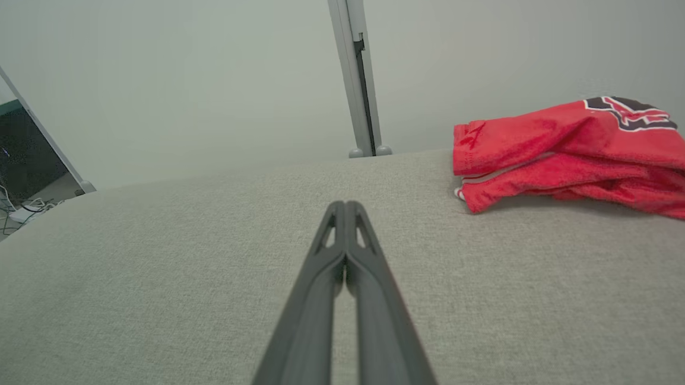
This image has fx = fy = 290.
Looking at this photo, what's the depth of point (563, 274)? The camera is 8.4 in from point (563, 274).
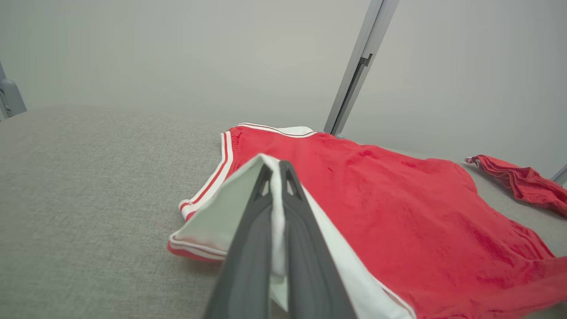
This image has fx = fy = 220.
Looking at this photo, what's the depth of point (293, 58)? The camera is 24.2 in from point (293, 58).
